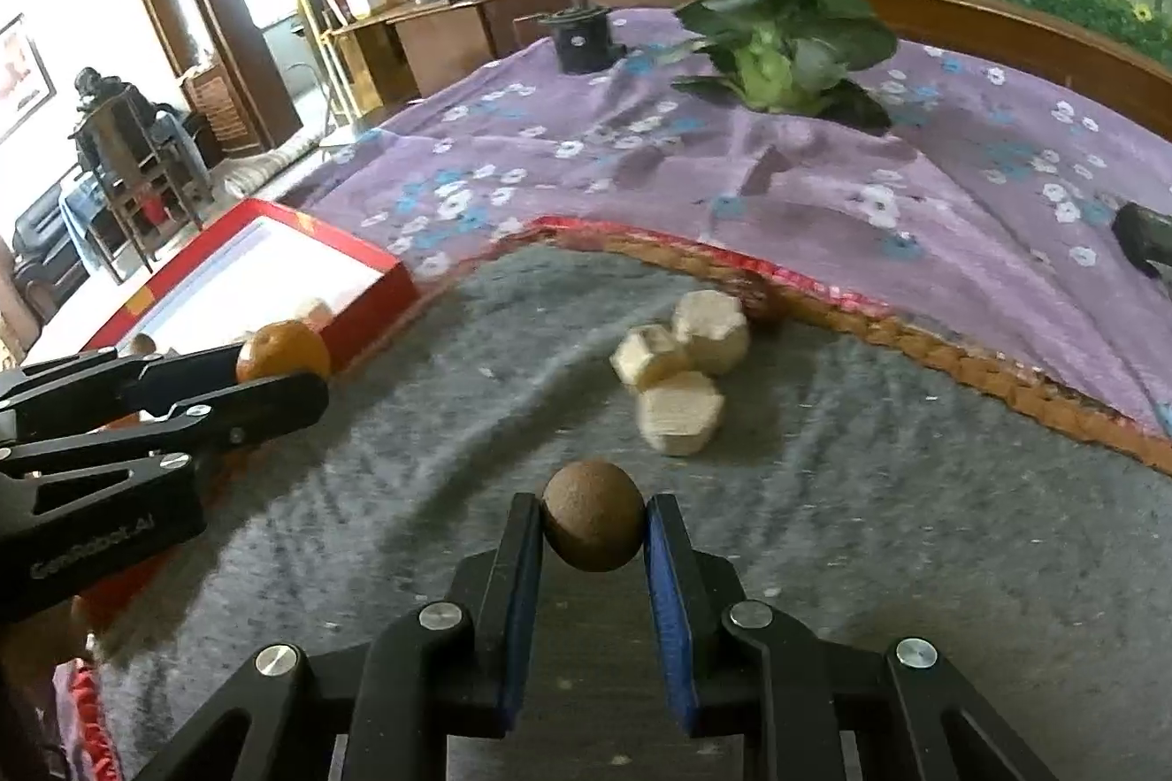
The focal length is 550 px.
Question: The small brown round fruit seen at (594, 509) doesn't move, so does the leafy green plant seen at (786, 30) have to travel farther from the camera or closer to the camera to get to it?
Answer: closer

Question: Thinking about the black round holder seen at (579, 30), would the leafy green plant need to go farther away from the camera or closer to the camera to end up in the same spot?
Answer: farther

Question: The black round holder seen at (579, 30): which way does the leafy green plant have to move to get there, right or left?
Answer: left

Question: Where is the small brown round fruit seen at (594, 509) relative to the leafy green plant in the image, left or right?
Answer: left

Question: With the leafy green plant as the fixed target, is the small brown round fruit seen at (594, 509) moved down or up in the image?
Answer: up

